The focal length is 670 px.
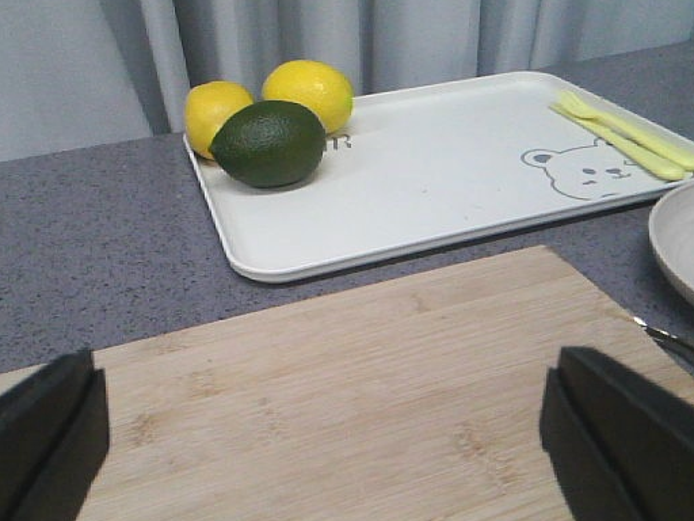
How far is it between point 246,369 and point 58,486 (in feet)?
0.735

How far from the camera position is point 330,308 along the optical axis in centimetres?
36.1

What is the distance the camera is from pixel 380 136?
22.86 inches

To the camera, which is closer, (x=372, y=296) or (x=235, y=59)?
(x=372, y=296)

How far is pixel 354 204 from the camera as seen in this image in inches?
18.92

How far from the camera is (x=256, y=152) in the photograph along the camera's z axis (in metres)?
0.456

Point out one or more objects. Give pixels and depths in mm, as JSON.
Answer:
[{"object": "yellow fork", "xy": [628, 132], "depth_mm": 562}]

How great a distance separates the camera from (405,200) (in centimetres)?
48.5

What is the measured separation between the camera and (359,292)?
37.3 cm

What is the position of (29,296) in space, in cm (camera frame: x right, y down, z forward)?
(-19.1, 2.2, 39.8)

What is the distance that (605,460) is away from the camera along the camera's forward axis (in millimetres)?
99

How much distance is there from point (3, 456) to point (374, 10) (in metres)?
0.636

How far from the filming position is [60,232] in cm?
45.8

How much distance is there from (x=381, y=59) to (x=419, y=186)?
0.765 feet

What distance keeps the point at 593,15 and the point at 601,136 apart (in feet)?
0.780

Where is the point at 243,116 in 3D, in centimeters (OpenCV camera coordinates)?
(-7.3, -10.2, 46.5)

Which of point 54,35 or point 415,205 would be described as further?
point 54,35
